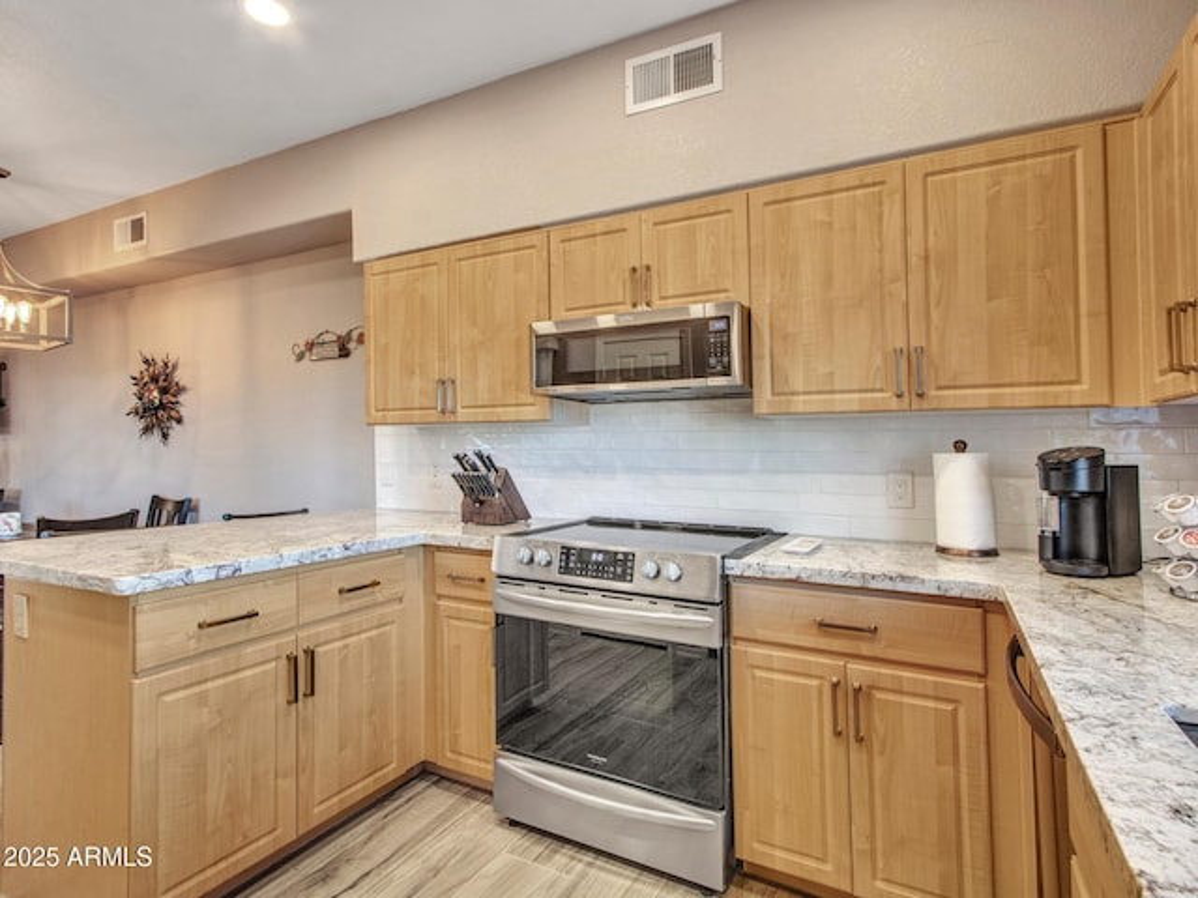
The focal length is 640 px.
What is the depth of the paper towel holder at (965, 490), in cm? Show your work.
Edges: (959, 438), (967, 556)
True size ≈ 34.4 cm
Size in pixels = √((967 - 959)² + (556 - 438)²) = 118 px
Distance = focal length · true size / size in pixels = 640 · 34.4 / 118 = 186.6 cm
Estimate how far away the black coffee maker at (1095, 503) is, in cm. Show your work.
Edges: (1088, 446), (1088, 577)
True size ≈ 32.9 cm
Size in pixels = 577 - 446 = 131 px
Distance = focal length · true size / size in pixels = 640 · 32.9 / 131 = 160.7 cm
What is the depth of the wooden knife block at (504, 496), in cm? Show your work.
Edges: (460, 514), (530, 514)
True size ≈ 28.8 cm
Size in pixels = 530 - 460 = 70 px
Distance = focal length · true size / size in pixels = 640 · 28.8 / 70 = 263.3 cm
